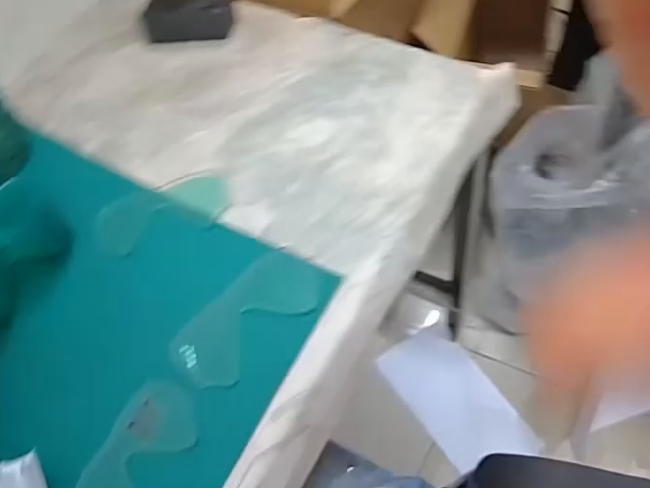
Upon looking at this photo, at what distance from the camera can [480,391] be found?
1268mm

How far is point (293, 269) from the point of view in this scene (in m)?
0.582

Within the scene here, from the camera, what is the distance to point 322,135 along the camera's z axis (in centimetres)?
64.0

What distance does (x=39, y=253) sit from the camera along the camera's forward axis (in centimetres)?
58.4

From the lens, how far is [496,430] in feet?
3.852

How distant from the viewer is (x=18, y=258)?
575 mm

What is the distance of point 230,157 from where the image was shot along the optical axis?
64.3 cm

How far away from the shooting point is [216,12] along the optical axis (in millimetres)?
755
